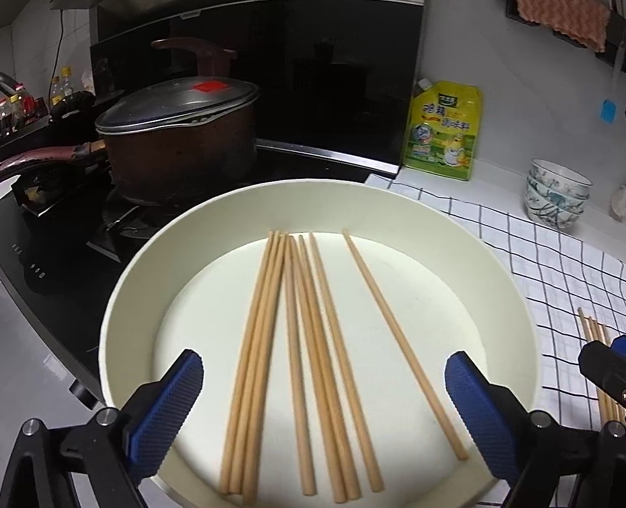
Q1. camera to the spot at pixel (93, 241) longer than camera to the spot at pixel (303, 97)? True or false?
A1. False.

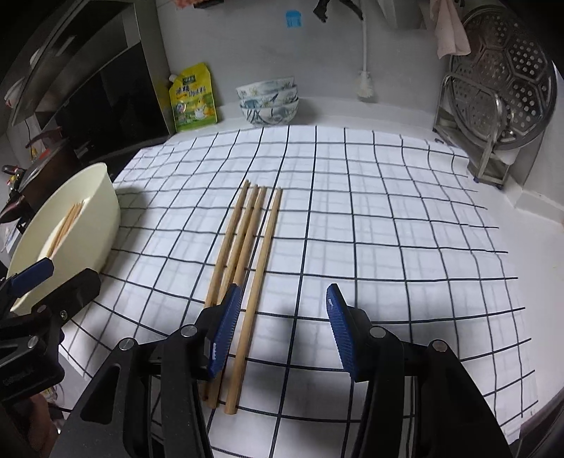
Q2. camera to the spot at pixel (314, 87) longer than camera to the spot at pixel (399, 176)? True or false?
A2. True.

